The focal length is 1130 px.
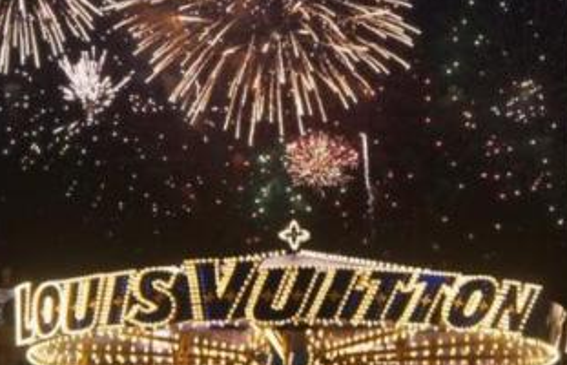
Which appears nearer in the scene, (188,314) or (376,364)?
(188,314)

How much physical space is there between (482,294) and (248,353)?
5.84 meters

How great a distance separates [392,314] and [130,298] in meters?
3.68

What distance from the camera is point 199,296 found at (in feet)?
50.8

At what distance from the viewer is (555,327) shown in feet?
59.1

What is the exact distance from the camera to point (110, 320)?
1608 centimetres

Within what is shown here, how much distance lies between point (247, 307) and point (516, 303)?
405 centimetres

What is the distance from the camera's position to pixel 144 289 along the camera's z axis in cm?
1553

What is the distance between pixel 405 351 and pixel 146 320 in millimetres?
7304

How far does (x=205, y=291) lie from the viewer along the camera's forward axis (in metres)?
15.4

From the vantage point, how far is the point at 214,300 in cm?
1550

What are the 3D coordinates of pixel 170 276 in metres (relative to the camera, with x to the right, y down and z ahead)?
(-1.54, 1.29, 15.44)

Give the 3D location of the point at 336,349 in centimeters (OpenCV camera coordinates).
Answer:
(90, 283, 1909)

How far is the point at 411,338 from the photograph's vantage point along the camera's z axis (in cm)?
2005

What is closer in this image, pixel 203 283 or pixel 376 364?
pixel 203 283

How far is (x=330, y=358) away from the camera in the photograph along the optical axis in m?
19.0

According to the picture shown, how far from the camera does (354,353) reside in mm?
20223

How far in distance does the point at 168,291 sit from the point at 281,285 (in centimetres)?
156

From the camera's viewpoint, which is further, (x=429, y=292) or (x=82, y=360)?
(x=82, y=360)

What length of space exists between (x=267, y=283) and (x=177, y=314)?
137cm

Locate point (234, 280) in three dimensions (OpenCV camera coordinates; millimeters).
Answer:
(-669, 1330, 15370)
